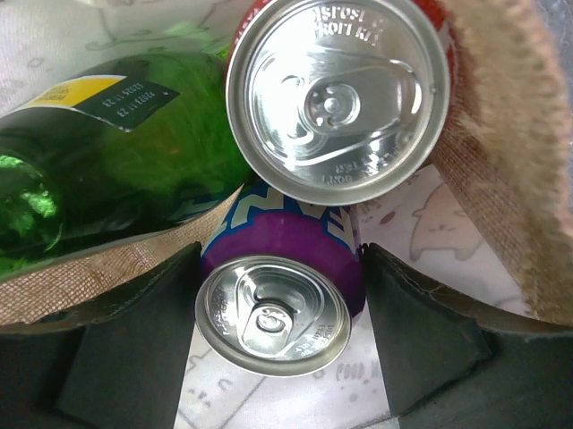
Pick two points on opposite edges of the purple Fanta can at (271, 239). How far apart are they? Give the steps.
True size ~ 5.1 cm
Edges: (221, 225), (360, 264)
Apparent size = sqrt((360 - 221)**2 + (264 - 225)**2) = 144 px
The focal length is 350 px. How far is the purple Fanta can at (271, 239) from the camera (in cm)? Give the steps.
Depth = focal length * true size / apparent size = 350 * 5.1 / 144 = 12.4 cm
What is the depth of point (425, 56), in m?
0.074
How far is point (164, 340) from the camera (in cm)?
10.3
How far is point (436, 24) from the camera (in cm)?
7.2
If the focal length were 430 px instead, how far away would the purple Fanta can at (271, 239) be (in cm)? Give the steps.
Depth = focal length * true size / apparent size = 430 * 5.1 / 144 = 15.2 cm
